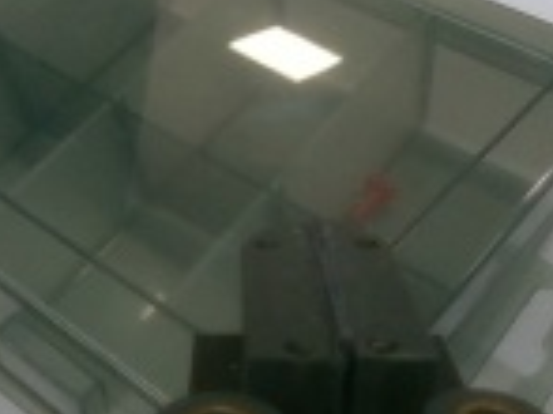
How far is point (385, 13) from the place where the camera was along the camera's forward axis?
0.22 m

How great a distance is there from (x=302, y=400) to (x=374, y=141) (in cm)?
13.6

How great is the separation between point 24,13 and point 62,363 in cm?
13.0

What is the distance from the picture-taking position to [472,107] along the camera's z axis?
203mm

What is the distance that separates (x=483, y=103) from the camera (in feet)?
0.67

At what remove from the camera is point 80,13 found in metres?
0.24

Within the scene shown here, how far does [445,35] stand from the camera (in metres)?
0.21

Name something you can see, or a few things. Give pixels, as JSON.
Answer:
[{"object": "organiser box", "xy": [99, 103]}]

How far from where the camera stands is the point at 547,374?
196 mm

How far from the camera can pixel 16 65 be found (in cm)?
22.4

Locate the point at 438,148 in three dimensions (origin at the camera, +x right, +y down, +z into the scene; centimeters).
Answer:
(4.0, -1.4, 20.7)

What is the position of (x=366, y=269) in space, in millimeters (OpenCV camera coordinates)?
(10, 7, 94)

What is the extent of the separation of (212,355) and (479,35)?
0.14 m

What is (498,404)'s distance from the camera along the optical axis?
0.238ft
